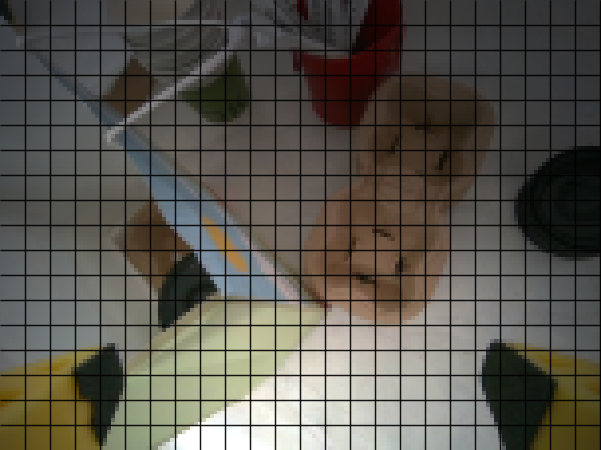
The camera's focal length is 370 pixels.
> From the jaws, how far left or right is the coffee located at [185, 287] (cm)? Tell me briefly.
Just about 8 cm to the left.
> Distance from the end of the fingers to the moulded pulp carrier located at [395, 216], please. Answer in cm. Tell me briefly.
Approximately 23 cm.
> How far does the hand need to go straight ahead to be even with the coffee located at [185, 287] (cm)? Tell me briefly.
Around 16 cm to go.
